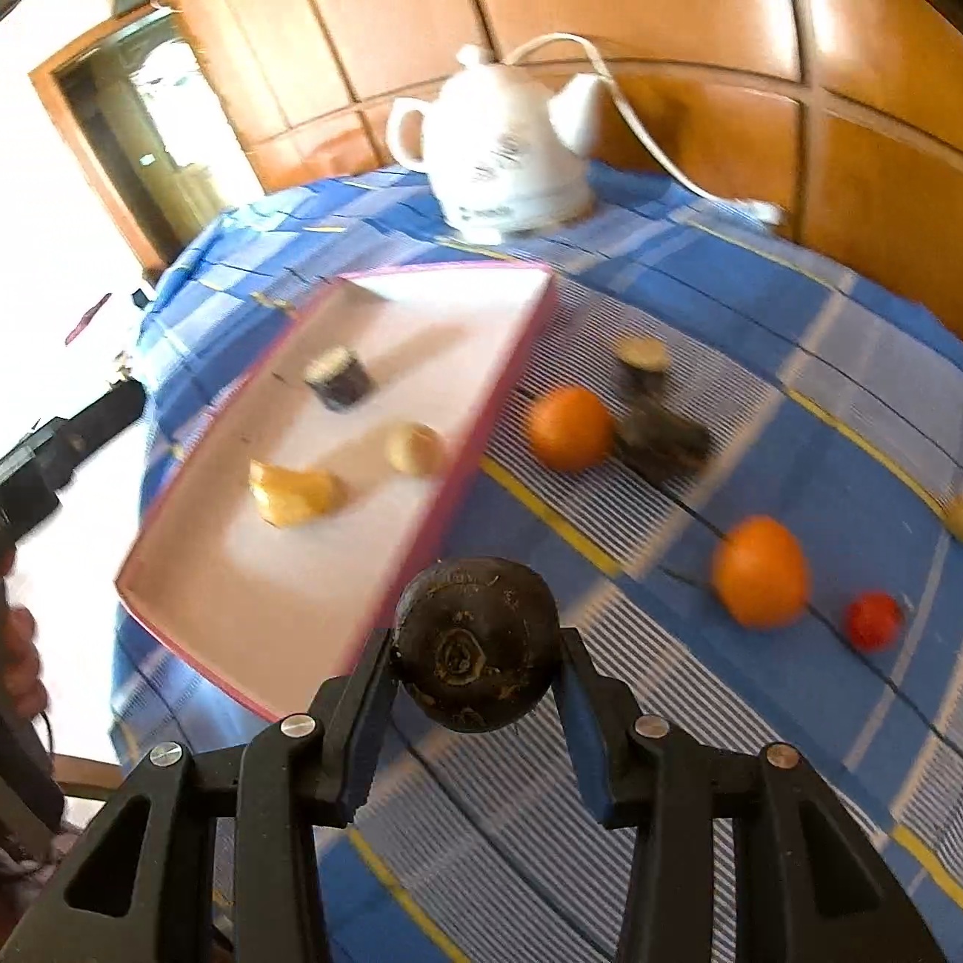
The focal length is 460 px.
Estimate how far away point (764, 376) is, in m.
0.219
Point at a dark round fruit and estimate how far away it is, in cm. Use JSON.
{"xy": [476, 653], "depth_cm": 10.3}
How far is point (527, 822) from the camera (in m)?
0.139
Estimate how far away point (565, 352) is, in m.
0.259
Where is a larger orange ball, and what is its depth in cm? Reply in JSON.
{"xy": [761, 570], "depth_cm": 13.8}
